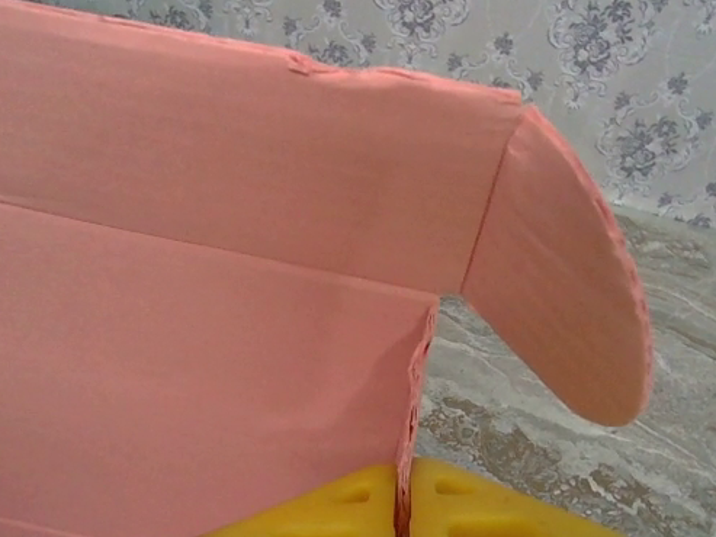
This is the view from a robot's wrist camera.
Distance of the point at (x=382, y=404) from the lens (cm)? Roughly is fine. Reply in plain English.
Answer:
I'd estimate 11 cm.
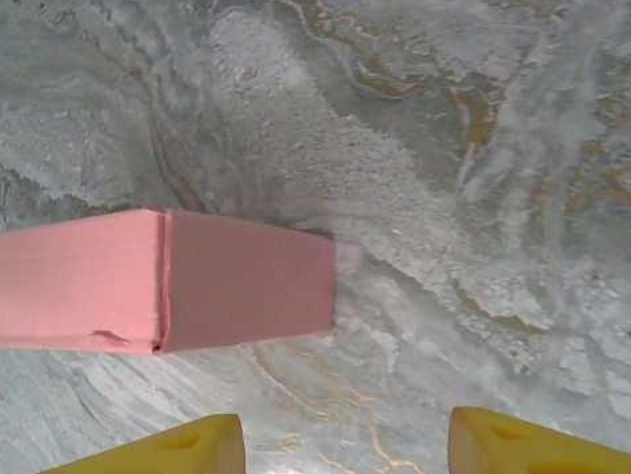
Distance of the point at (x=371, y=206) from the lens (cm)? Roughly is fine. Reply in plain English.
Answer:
I'd estimate 23 cm.
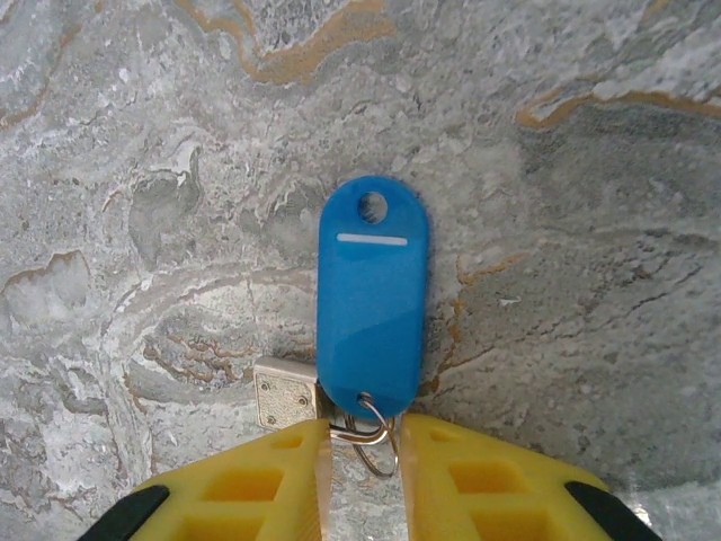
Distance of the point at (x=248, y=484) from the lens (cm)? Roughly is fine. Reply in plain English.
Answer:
I'd estimate 7 cm.
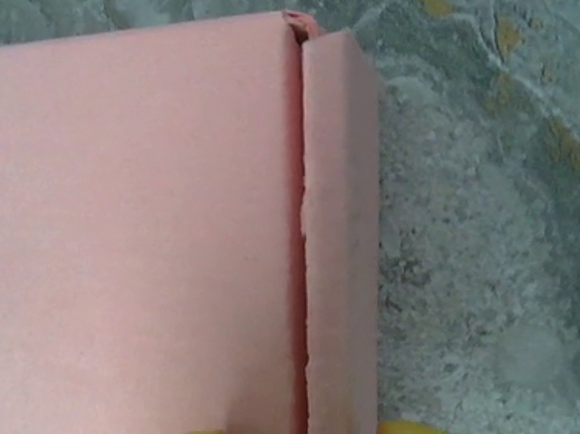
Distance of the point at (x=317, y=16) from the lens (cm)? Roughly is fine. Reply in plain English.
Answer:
I'd estimate 13 cm.
